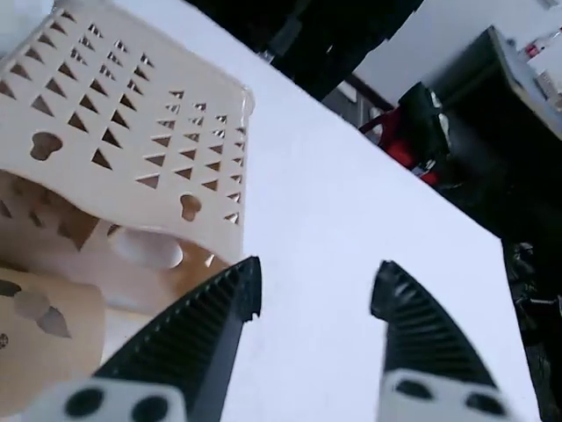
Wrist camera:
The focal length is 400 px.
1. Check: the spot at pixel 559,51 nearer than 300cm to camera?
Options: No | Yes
Yes
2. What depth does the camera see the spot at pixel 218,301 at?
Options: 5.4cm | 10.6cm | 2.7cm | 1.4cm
10.6cm
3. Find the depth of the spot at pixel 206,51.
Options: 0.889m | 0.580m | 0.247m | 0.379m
0.379m
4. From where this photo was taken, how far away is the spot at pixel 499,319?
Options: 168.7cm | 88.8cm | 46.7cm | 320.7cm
46.7cm
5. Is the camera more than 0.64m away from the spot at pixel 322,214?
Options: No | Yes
No
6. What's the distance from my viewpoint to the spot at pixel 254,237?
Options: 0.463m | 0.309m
0.309m
